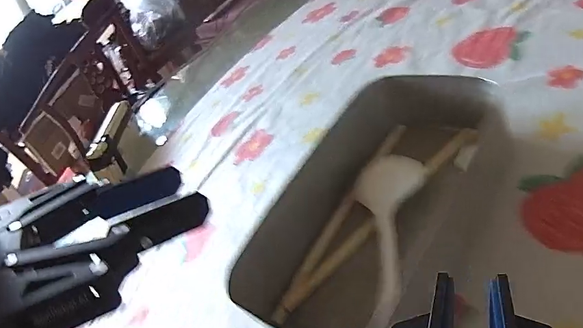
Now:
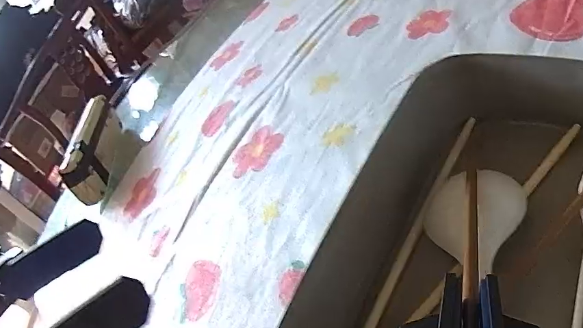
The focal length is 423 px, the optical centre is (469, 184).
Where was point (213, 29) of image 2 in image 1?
[222, 57]
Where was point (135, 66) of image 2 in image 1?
[150, 84]
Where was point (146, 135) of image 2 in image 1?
[159, 141]
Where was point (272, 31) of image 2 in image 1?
[273, 59]
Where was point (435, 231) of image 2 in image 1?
[365, 191]
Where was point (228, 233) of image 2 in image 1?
[224, 203]
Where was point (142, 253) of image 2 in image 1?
hidden
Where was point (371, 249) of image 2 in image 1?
[320, 201]
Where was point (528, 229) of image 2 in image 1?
[429, 193]
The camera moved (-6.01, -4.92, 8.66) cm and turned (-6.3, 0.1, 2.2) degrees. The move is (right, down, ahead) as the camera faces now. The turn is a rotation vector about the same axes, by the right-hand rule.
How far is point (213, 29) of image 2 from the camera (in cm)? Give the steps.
Same point in image 1: (222, 57)
Lens distortion: too large to triangulate
Depth ~ 56.0 cm
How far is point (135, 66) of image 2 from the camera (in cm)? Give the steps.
Same point in image 1: (150, 84)
Lens distortion: too large to triangulate
Depth ~ 101.4 cm
